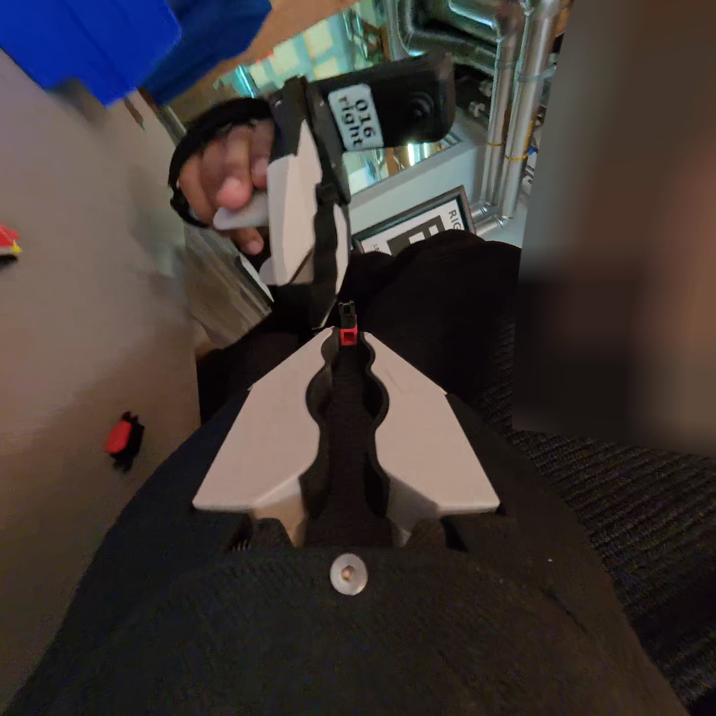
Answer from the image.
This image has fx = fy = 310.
* **the point at (153, 371) depth:** 186 mm.
* **farther target (the point at (418, 125), the point at (192, 271)):** The point at (192, 271).
* **viewer distance to the point at (510, 226):** 3053 mm.
